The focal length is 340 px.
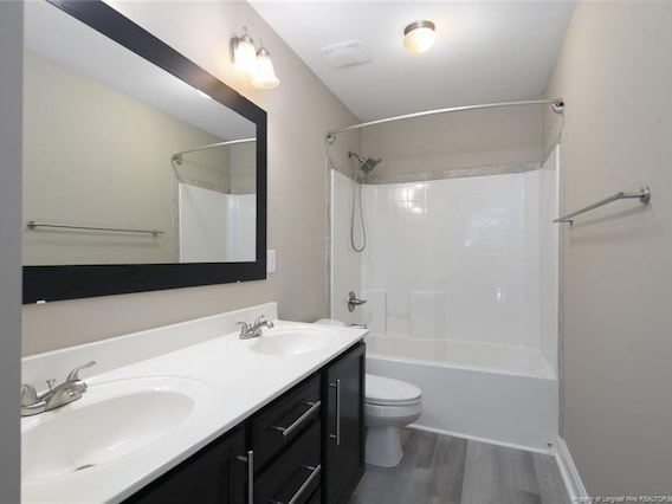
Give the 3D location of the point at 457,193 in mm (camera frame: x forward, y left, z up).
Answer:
(2981, -1046, 510)

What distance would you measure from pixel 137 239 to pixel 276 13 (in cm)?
138

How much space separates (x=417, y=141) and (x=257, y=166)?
1.92 m

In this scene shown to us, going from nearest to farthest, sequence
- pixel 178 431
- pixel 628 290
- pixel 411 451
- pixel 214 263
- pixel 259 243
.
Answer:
pixel 178 431
pixel 628 290
pixel 214 263
pixel 259 243
pixel 411 451

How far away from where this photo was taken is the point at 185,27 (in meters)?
1.30

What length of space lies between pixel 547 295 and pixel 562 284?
1.73ft

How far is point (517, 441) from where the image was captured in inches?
82.3

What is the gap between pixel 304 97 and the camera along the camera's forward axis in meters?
2.19

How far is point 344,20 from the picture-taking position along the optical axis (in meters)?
1.78

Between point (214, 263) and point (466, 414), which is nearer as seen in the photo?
point (214, 263)

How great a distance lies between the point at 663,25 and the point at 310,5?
4.56ft

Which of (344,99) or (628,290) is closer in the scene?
(628,290)

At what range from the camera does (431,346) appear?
300 centimetres

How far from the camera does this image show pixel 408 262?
10.3 feet

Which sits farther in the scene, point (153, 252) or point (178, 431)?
point (153, 252)

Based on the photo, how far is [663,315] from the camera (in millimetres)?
909

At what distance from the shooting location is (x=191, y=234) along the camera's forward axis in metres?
1.33

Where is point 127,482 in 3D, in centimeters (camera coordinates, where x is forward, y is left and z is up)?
(52, 33, -37)

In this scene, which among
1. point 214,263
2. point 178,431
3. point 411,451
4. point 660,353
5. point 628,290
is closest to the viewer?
point 178,431

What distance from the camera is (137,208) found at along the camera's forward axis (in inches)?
44.0

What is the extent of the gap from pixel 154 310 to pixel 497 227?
2.65m

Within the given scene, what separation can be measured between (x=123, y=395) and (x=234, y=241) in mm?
846

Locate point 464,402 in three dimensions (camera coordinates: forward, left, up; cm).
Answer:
(220, -81, -96)
